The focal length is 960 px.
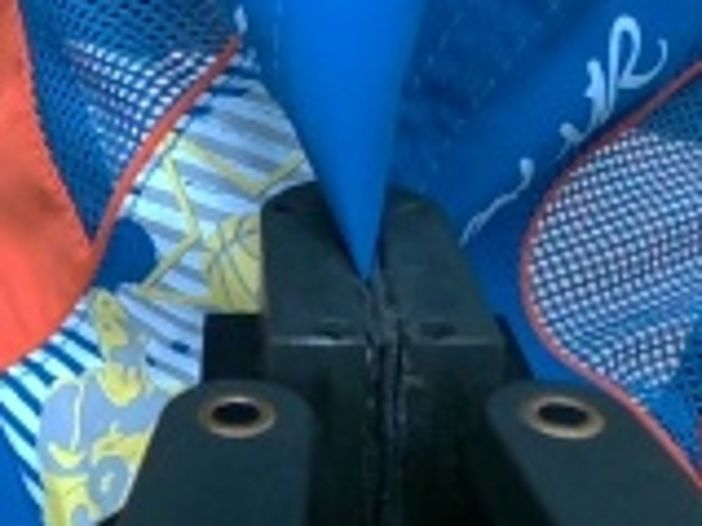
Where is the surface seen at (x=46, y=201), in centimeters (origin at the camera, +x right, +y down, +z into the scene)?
(-4.4, -0.9, 13.6)

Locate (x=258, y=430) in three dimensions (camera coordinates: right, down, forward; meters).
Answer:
(-0.007, 0.012, 0.069)

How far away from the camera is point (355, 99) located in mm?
97

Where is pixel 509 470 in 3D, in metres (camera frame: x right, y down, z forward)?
(0.011, 0.014, 0.068)

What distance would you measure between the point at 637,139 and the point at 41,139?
85 mm

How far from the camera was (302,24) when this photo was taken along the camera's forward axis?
97 mm

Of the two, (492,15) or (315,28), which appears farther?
(492,15)

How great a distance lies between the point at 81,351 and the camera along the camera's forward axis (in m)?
0.130

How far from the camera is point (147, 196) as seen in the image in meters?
0.130

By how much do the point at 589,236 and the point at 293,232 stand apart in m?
0.055

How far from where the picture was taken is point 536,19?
0.401 ft

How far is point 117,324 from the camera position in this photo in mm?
129

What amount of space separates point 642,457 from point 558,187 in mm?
75

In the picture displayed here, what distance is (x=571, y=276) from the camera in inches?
5.48

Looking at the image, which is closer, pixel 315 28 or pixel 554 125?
pixel 315 28

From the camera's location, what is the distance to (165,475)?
0.209ft

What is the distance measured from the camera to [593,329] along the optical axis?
139mm

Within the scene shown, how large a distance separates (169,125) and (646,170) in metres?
0.067

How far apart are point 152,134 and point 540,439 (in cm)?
7.9

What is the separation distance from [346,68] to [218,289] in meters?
0.040
